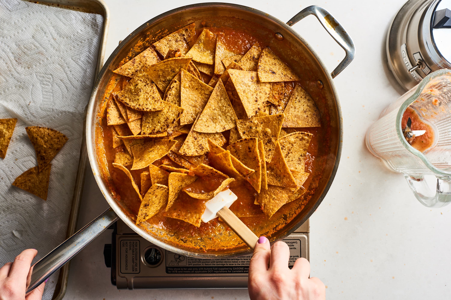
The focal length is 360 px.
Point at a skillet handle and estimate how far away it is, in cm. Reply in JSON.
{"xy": [70, 248], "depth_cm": 42.0}
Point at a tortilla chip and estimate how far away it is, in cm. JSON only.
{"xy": [192, 97], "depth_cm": 47.6}
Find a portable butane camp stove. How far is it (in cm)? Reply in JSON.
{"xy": [177, 266], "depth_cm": 51.0}
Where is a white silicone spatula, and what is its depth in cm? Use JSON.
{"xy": [228, 216], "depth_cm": 44.8}
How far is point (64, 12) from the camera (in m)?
0.575
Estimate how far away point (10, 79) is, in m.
0.565
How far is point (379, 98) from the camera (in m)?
0.581
